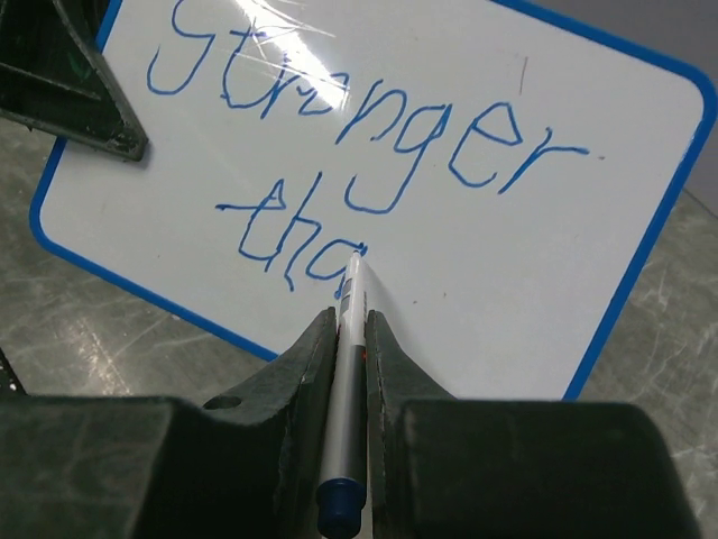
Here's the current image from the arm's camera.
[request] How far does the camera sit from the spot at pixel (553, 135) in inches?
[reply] Relative to the camera, the spot at pixel (553, 135) sits at a depth of 8 in.
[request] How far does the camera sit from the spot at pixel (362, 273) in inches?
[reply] Relative to the camera, the spot at pixel (362, 273) sits at a depth of 8 in.
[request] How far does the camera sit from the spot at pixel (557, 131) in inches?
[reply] Relative to the camera, the spot at pixel (557, 131) sits at a depth of 8 in.
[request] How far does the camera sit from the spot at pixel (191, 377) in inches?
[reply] Relative to the camera, the spot at pixel (191, 377) sits at a depth of 16 in.
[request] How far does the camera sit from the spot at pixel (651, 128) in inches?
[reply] Relative to the camera, the spot at pixel (651, 128) sits at a depth of 8 in.
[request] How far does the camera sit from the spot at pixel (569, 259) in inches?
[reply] Relative to the camera, the spot at pixel (569, 259) sits at a depth of 8 in.
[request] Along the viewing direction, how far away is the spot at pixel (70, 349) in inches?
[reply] The picture puts the spot at pixel (70, 349) at a depth of 16 in.
